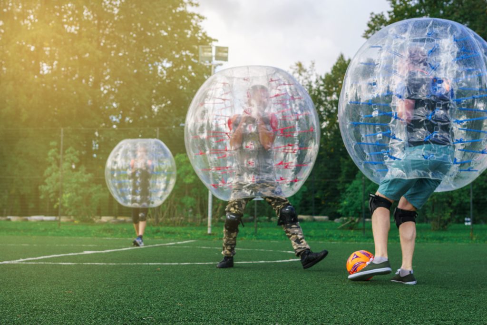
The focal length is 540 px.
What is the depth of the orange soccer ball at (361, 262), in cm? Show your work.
Endpoints: (347, 272), (370, 252)
Real size ~ 25.1 cm
Size in pixels = sqrt((370 - 347)**2 + (272 - 252)**2) = 30 px
Depth = focal length * real size / size in pixels = 540 * 25.1 / 30 = 451.8 cm
